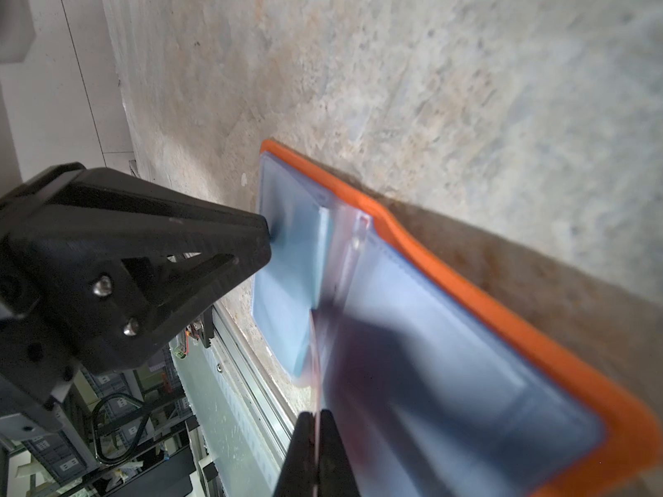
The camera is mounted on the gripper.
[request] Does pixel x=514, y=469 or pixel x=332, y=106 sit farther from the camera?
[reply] Pixel x=332, y=106 is deeper.
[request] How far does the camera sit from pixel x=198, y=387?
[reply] Roughly 47.3 cm.
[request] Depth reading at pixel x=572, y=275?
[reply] Maybe 6.0 cm.
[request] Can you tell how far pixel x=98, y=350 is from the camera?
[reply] Looks like 10.0 cm.
